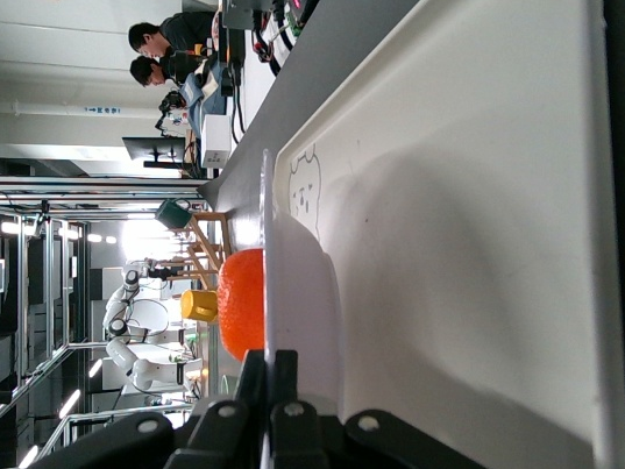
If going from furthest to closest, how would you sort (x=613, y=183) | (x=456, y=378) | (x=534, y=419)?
(x=456, y=378) → (x=534, y=419) → (x=613, y=183)

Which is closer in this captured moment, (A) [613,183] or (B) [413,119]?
(A) [613,183]

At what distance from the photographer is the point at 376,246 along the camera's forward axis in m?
0.247

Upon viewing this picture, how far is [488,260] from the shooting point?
15.8 centimetres

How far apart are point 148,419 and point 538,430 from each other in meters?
0.112

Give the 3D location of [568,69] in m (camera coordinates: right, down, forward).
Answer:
(0.070, -0.045, 0.124)

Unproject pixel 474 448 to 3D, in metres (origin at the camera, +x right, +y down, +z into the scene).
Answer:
(0.059, 0.078, 0.167)

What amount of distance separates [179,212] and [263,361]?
104.1 centimetres

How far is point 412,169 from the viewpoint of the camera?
209 mm

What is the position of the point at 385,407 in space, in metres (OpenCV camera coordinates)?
(0.038, 0.090, 0.237)

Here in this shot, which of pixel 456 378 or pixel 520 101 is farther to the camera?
pixel 456 378

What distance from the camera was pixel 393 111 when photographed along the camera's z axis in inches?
8.85

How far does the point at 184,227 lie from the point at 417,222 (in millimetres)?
994

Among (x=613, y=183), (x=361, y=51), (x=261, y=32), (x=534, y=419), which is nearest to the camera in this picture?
(x=613, y=183)

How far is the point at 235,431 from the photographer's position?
11.0 centimetres

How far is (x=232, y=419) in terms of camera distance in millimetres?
114

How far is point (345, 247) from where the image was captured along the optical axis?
0.971 ft

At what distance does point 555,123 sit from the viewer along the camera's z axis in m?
0.129

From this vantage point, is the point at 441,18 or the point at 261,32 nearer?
the point at 441,18

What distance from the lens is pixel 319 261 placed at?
200 mm

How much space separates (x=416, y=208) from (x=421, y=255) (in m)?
0.021

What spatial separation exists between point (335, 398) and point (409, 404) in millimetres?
53

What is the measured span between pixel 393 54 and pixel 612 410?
16.9 centimetres
